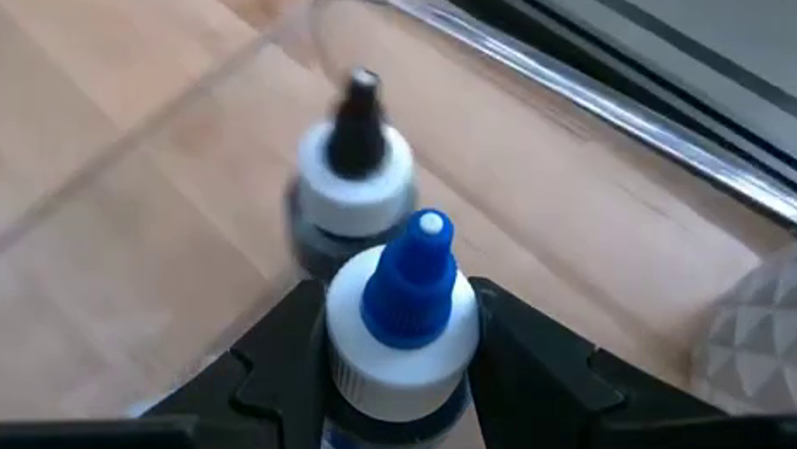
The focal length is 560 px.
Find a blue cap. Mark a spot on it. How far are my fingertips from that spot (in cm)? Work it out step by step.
Where the fingertips would meet: pixel (401, 301), depth: about 10.9 cm
Blue cap: pixel (409, 289), depth: about 8.2 cm
Ahead = object depth - fingertip depth = 8.2 - 10.9 = -2.7 cm
Right of the fingertips: about -0.1 cm
Down from the fingertips: about -0.6 cm
Straight-line distance = sqrt(ahead^2 + right^2 + down^2) = sqrt((-2.7)^2 + (-0.1)^2 + (-0.6)^2) = 2.8 cm
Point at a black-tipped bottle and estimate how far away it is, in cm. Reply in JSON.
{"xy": [351, 197], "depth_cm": 12.6}
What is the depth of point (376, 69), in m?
0.282
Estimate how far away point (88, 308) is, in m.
0.211
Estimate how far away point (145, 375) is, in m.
0.198
